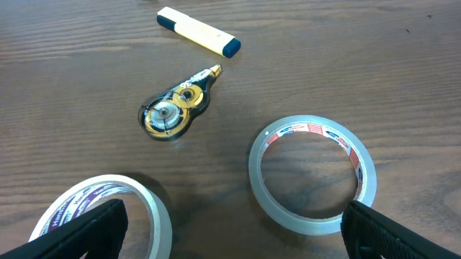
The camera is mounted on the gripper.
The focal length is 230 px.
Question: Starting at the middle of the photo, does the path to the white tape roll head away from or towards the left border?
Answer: towards

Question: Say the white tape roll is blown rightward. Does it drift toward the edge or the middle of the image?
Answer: the middle

